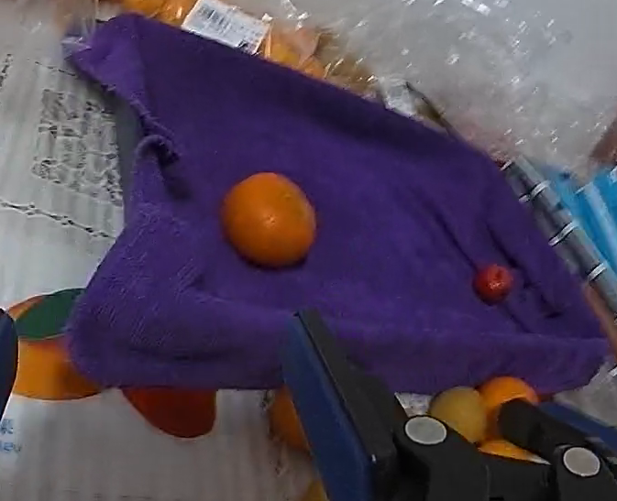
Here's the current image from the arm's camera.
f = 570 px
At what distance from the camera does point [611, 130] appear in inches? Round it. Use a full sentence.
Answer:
Along the camera's viewing axis, point [611, 130] is 30 inches out.
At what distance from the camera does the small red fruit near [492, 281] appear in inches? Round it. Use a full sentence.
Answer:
Along the camera's viewing axis, the small red fruit near [492, 281] is 14 inches out.
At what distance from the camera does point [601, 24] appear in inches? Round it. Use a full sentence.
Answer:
Along the camera's viewing axis, point [601, 24] is 25 inches out.
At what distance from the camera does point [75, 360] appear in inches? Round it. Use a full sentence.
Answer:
Along the camera's viewing axis, point [75, 360] is 6 inches out.
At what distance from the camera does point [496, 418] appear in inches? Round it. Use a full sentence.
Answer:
Along the camera's viewing axis, point [496, 418] is 10 inches out.
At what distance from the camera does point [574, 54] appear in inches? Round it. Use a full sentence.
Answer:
Along the camera's viewing axis, point [574, 54] is 26 inches out.
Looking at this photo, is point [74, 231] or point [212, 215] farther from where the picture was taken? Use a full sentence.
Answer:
Out of point [74, 231] and point [212, 215], the one further from the camera is point [212, 215].
